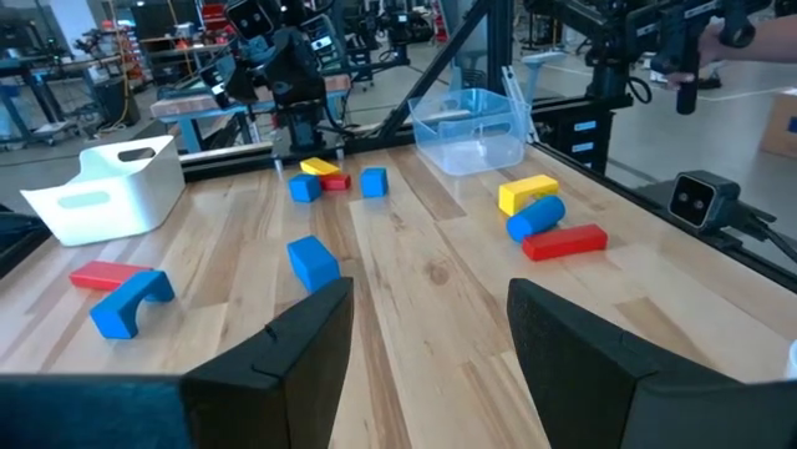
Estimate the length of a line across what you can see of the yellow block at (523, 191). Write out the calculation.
Real span ≈ 6.5 cm
Endpoints: (499, 204), (549, 178)
Apparent span = sqrt((549 - 499)^2 + (204 - 178)^2) = 56 px
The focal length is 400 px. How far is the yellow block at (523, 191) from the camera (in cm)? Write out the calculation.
Depth = focal length * real span / apparent span = 400 * 6.5 / 56 = 46.4 cm
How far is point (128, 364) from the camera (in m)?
0.319
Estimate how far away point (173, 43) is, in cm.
387.1
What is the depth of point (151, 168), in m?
0.533
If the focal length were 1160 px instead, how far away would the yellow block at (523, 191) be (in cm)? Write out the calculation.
Depth = focal length * real span / apparent span = 1160 * 6.5 / 56 = 134.6 cm
